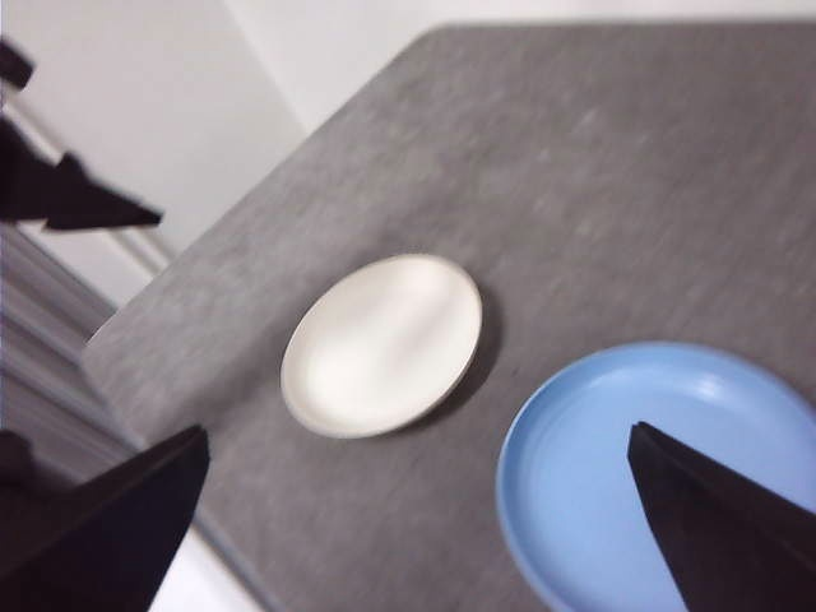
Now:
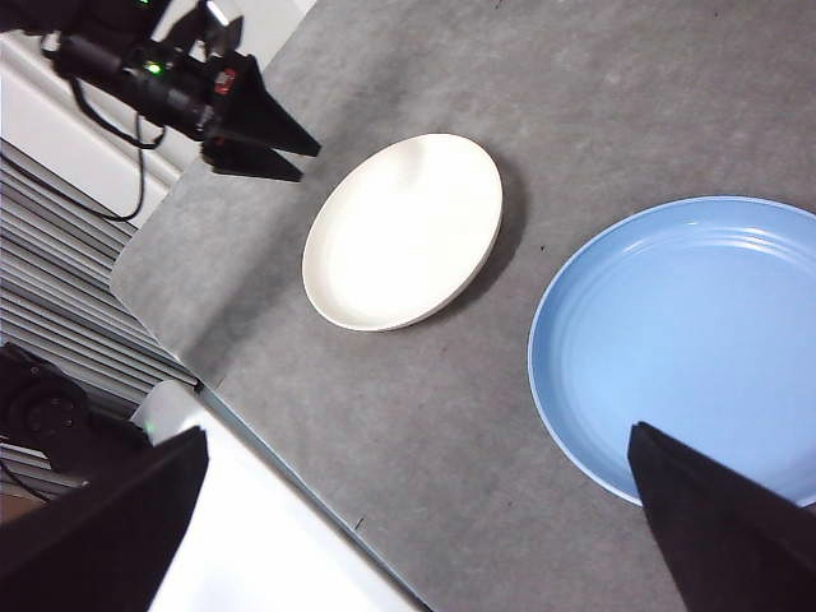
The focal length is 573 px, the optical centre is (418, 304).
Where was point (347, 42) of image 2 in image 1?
[347, 163]
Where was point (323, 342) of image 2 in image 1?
[294, 442]
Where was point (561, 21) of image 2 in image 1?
[541, 173]
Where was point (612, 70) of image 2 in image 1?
[584, 222]
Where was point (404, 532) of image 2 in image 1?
out of view
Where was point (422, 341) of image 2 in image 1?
[395, 450]
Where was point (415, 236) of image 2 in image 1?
[395, 347]
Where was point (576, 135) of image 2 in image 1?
[551, 274]
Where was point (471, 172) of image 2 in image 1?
[453, 295]
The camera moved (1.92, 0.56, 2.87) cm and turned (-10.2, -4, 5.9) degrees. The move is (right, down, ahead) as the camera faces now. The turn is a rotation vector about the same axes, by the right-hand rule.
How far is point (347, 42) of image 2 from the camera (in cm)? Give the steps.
Same point in image 1: (347, 163)
Lens distortion: small
Corrected for the turn = (347, 163) rotated by (10.2, 4, -5.9) degrees = (364, 57)
Shift in x = 364 − 347 = 17 px
Pixels from centre = 364 − 418 = -54 px
Depth = (focal length × move right − pixels from centre × move ahead) / shift = (573 × 1.92 − (-54) × 2.87) / 17 = (1100.16 − (-154.98)) / 17 = 1255.14 / 17 = 73.8 cm
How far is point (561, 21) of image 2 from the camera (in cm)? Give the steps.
Same point in image 1: (541, 173)
Lens distortion: small
Corrected for the turn = (541, 173) rotated by (10.2, 4, -5.9) degrees = (572, 41)
Shift in y = 41 − 21 = 20 px
Pixels from centre = 41 − 304 = -263 px
Depth = (focal length × move down − pixels from centre × move ahead) / shift = (573 × 0.56 − (-263) × 2.87) / 20 = (320.88 − (-754.81)) / 20 = 1075.69 / 20 = 53.8 cm
